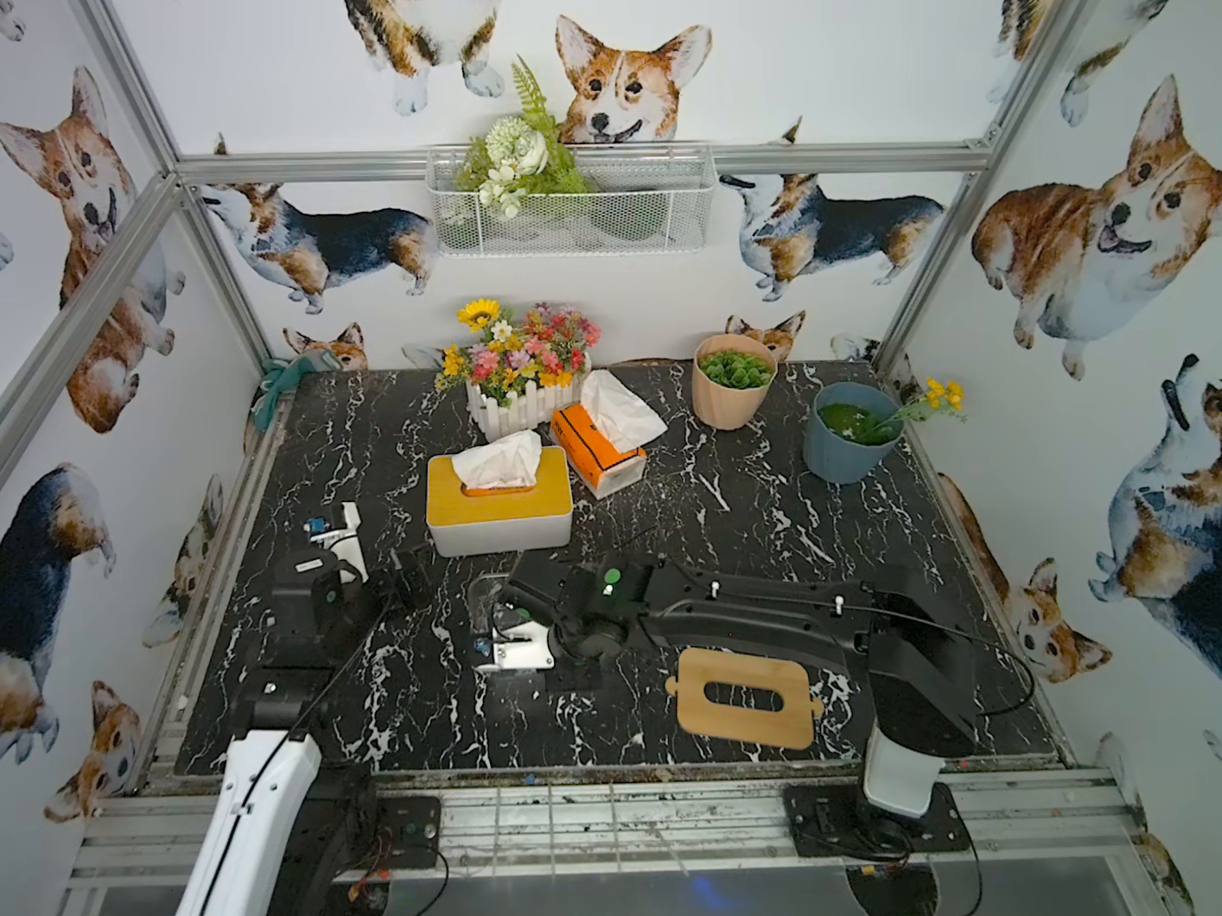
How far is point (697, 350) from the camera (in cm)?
110.5
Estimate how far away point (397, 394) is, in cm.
121.2
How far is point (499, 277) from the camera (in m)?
1.12
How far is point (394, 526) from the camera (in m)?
1.02
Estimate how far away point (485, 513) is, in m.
0.93
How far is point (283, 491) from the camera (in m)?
1.07
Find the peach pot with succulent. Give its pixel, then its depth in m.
(733, 373), 1.045 m
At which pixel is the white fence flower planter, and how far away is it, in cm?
(517, 371), 103.5 cm
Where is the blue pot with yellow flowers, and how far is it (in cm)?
(854, 428), 105.1 cm
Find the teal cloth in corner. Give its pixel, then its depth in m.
(279, 373), 1.209 m
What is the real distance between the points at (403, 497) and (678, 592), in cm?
62.4
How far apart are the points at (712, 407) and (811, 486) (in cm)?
20.7
